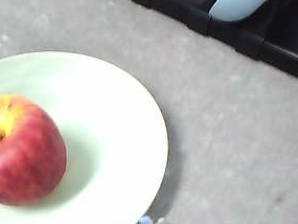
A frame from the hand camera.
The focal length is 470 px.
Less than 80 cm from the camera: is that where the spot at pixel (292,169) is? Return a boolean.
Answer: True
